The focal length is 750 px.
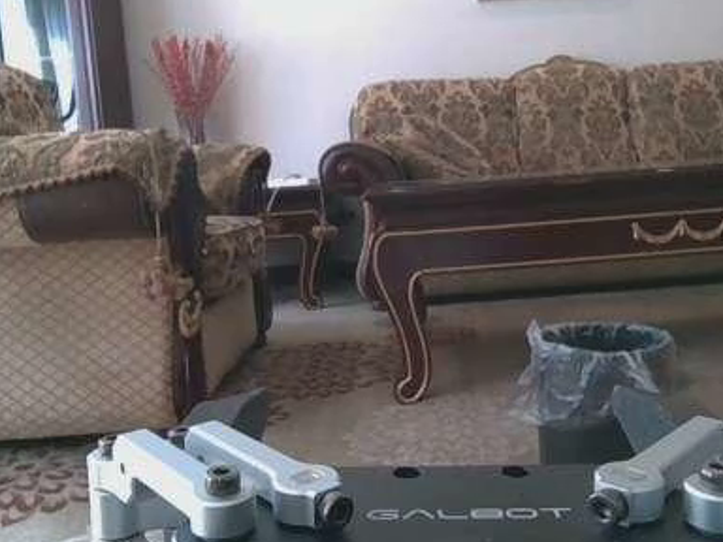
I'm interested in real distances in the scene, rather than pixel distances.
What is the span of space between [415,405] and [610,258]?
57.0cm

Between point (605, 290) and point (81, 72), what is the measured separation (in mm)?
2470

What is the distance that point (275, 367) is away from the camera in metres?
2.19

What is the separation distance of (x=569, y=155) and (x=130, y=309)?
7.816 feet

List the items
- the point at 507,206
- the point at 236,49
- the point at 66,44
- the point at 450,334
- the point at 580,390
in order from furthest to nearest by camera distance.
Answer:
the point at 236,49, the point at 66,44, the point at 450,334, the point at 507,206, the point at 580,390

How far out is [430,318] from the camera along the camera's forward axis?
251.9cm

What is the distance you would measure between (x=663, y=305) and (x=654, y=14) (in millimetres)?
1775

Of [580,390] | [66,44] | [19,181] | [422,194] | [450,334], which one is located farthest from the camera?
[66,44]

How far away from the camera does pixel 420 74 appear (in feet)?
12.02

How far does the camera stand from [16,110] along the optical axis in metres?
2.12

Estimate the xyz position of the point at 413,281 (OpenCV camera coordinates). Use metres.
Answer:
(0.123, 0.023, 1.730)

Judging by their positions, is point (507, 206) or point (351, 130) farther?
point (351, 130)

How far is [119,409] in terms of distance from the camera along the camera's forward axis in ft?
5.14

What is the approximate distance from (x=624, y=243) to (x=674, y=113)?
1.92 metres

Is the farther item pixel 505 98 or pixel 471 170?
pixel 505 98

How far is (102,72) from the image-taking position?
341.7 cm

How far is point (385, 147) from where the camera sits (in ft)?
9.53

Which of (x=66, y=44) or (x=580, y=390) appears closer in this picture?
(x=580, y=390)

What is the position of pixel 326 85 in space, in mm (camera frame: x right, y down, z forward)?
(-171, -932, 3697)

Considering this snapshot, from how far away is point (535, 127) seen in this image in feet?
11.05

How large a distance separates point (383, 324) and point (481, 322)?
1.107 feet

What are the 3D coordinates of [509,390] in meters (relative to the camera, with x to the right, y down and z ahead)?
(0.359, 0.288, 1.792)

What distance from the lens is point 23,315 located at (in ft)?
5.08
